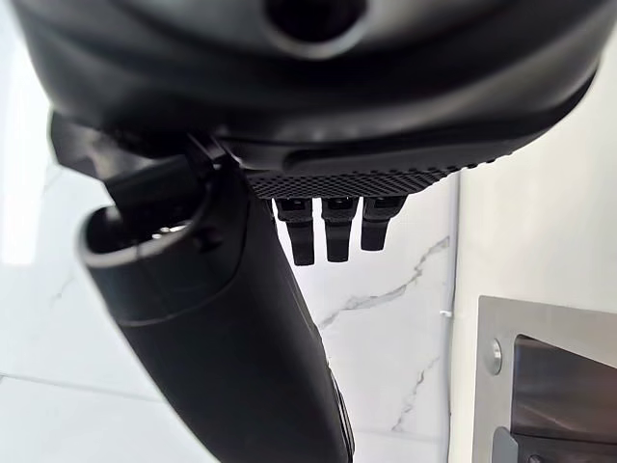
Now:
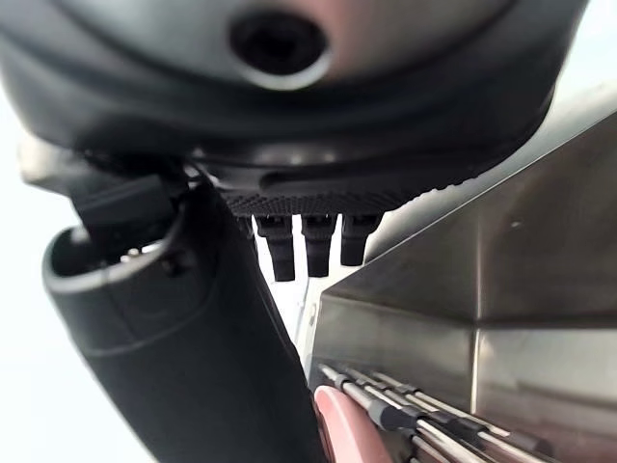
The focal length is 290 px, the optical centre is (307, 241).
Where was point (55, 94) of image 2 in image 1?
moved
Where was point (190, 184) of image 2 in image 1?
moved
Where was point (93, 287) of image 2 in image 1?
moved
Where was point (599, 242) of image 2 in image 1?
out of view
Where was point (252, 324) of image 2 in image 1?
on the gripper
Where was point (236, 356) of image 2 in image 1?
on the gripper
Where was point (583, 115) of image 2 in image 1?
out of view
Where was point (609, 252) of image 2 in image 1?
out of view
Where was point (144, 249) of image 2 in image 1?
moved
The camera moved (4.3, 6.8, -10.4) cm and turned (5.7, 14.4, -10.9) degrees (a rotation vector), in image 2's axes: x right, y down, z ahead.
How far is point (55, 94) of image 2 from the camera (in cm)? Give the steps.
Match in image 1: it moved, so can't triangulate
Estimated depth ≈ 4.6 cm
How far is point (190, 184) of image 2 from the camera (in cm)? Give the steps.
Match in image 1: it moved, so can't triangulate
Estimated depth ≈ 6.3 cm
